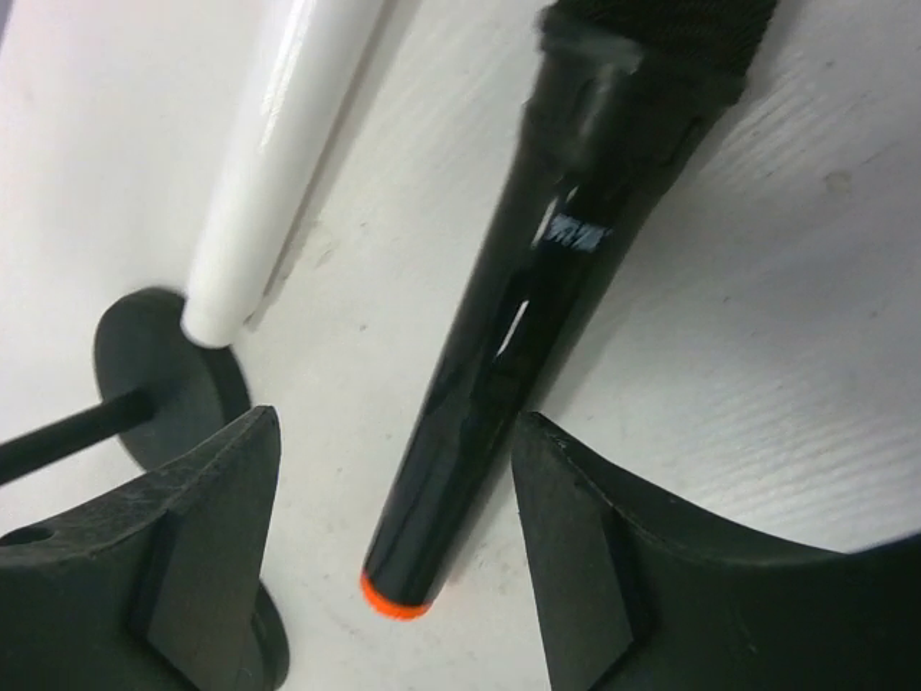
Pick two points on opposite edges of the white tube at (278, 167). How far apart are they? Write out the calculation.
True size ≈ 3.0 cm
Edges: (227, 146), (310, 180)
Apparent size = √((310 − 227)² + (180 − 146)²) = 90 px
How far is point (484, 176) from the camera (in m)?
0.20
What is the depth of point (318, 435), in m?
0.28
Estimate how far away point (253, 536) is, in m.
0.12
